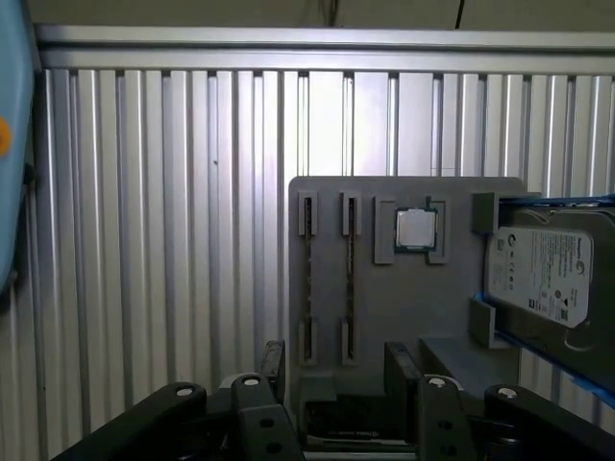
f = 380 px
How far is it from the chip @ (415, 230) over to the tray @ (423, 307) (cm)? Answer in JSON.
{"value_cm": 7.2}
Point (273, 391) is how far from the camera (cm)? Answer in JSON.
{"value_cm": 10.6}
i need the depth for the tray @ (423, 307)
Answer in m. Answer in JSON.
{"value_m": 0.335}
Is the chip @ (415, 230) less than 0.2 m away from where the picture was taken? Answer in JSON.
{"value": false}
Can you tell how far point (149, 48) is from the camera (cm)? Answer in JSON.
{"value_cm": 32.6}
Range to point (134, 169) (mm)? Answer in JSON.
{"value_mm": 331}
